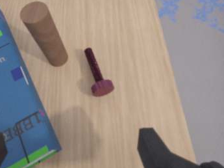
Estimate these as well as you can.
Query: Distance from the cylinder @ (44, 32) to the spot at pixel (39, 95) (centimetres)? No need to be exact. Leave out the unit.
Result: 6
Query: Nearer to camera: the spot at pixel (67, 71), or the cylinder @ (44, 32)?
Result: cylinder @ (44, 32)
Query: The bolt @ (102, 85) — depth (centimetres)? No need to be exact. Leave out the unit.
Result: 14
Query: How far away does the spot at pixel (151, 4) sit from the point where this was shot (centimetres)? No need to be exact. Leave out the unit.
Result: 19
Query: Quick sanity check: the spot at pixel (221, 1) more than 40 cm out from the camera? Answer yes or no.
Result: no
